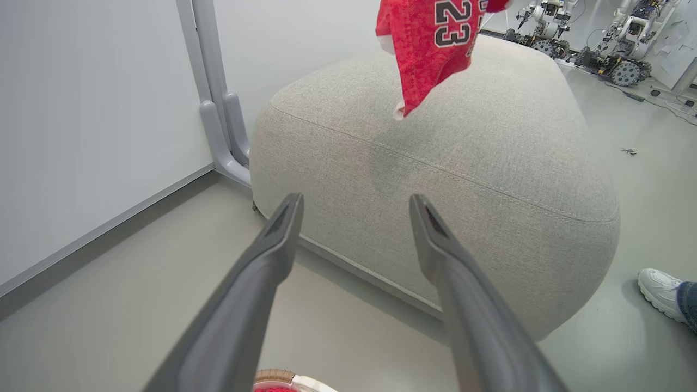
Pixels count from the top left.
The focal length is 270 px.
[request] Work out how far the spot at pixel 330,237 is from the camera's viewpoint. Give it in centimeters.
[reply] 44.7 cm.
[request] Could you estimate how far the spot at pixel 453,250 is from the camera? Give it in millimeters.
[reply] 77 mm.
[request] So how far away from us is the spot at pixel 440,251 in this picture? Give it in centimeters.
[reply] 7.8 cm.
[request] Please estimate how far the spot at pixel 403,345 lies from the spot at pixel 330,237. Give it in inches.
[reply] 9.5 in.
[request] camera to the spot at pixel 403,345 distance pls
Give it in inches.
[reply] 18.6 in.
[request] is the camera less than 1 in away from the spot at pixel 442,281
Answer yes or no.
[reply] No.
